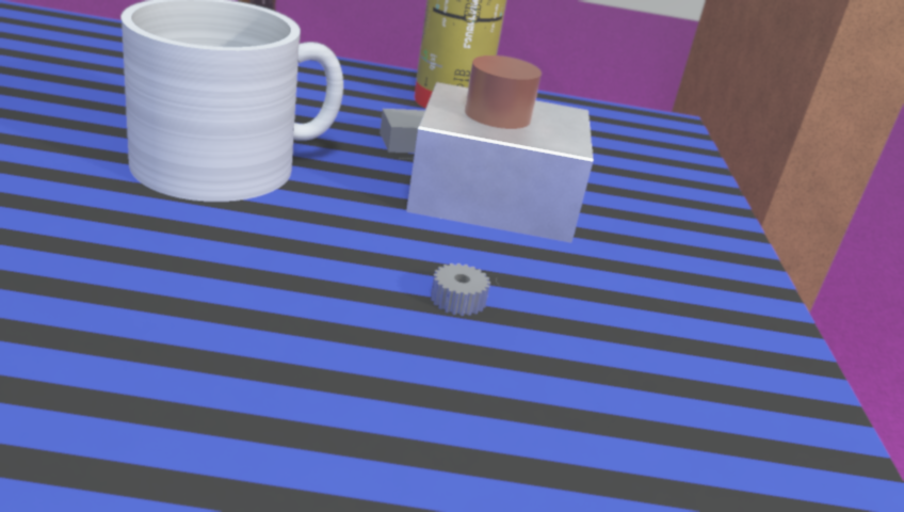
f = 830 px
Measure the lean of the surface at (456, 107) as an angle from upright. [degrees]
90
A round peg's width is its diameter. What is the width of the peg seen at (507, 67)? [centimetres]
4.1
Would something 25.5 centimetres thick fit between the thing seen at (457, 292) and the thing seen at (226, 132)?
no
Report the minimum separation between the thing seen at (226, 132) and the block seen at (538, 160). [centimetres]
5.3
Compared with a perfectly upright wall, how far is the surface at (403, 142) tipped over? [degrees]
0
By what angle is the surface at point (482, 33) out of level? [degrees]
90
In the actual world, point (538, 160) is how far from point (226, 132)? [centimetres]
17.1
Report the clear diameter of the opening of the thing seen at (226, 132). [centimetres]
8.5
